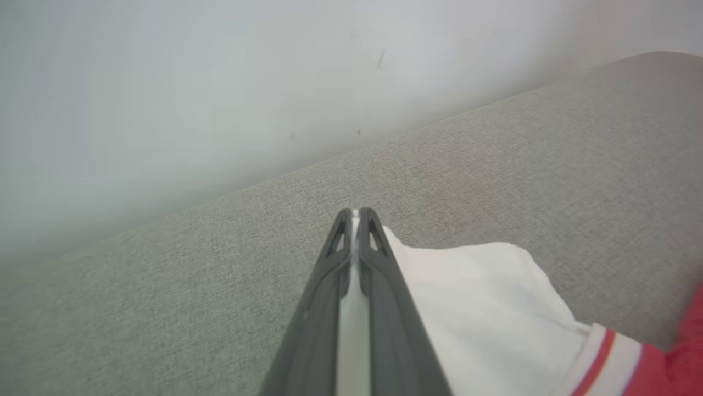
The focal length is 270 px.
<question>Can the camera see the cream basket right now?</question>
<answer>Nope.</answer>
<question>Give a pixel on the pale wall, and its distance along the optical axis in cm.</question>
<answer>165,82, 23 centimetres</answer>
